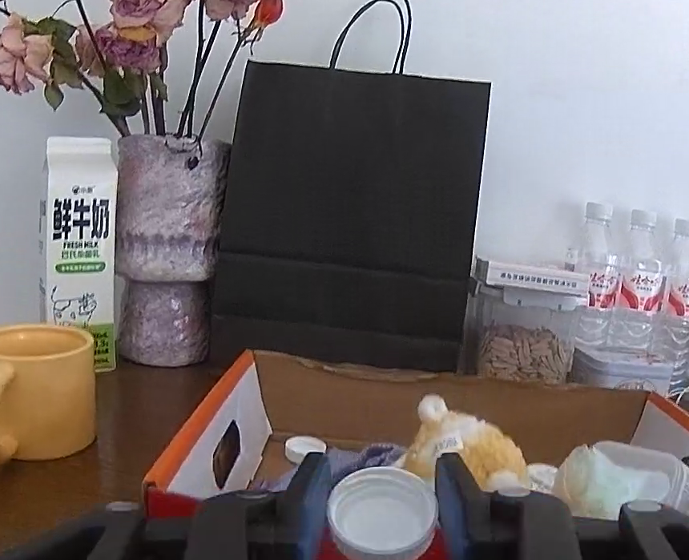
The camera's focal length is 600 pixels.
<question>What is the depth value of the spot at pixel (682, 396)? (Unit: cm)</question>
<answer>I'd say 61.5 centimetres.</answer>
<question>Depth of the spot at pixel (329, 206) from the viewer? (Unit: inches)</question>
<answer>23.1 inches.</answer>
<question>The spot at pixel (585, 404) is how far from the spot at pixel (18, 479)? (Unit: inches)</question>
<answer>16.5 inches</answer>
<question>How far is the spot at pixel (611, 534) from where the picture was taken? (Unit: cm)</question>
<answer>Approximately 9.0 centimetres.</answer>
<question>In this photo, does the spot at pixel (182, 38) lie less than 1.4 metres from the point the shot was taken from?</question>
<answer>Yes.</answer>
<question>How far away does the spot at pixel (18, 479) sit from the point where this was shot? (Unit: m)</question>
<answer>Looks like 0.336 metres.</answer>
